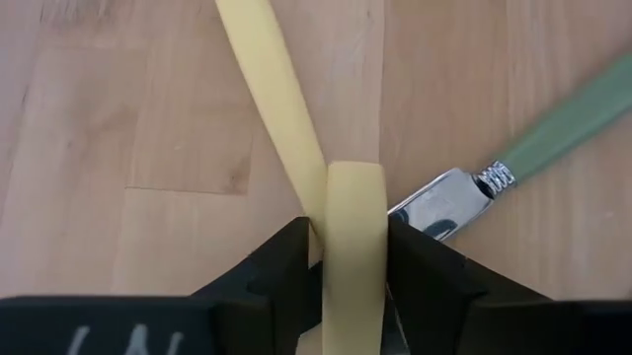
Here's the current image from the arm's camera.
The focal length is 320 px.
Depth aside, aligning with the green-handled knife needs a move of 7.1 centimetres to the right and 3.6 centimetres up.
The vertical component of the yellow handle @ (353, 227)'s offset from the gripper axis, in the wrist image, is 1.0 centimetres up.
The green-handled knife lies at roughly 10.5 centimetres from the camera.
